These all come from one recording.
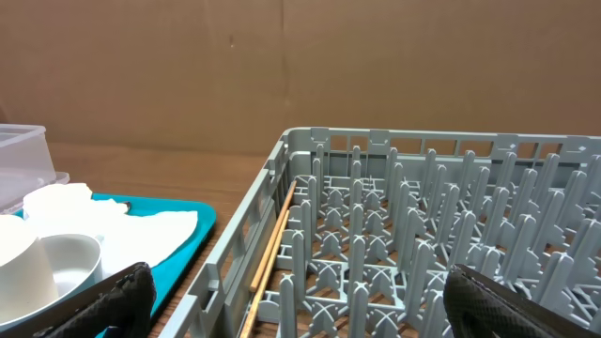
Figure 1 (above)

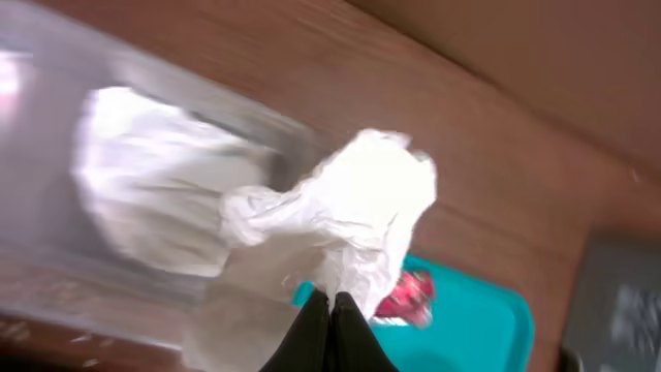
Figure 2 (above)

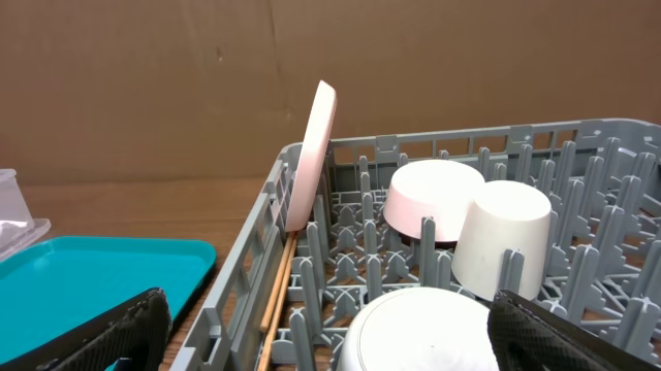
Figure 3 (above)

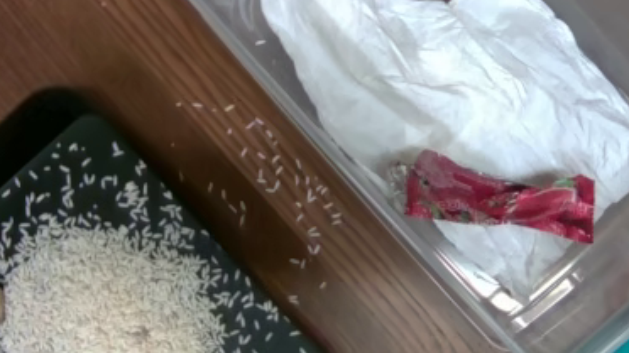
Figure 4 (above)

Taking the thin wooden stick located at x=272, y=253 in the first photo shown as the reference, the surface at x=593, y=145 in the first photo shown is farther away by nine centimetres.
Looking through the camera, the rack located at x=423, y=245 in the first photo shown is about twenty-five centimetres away.
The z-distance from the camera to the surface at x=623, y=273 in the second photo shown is forty centimetres.
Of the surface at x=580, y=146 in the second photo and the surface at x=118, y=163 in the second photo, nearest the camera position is the surface at x=118, y=163 in the second photo.
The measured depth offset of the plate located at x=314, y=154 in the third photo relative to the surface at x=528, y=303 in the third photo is twenty-four centimetres.
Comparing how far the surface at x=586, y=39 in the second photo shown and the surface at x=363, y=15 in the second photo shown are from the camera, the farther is the surface at x=363, y=15 in the second photo shown.
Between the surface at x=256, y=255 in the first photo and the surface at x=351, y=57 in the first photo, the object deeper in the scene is the surface at x=351, y=57 in the first photo.
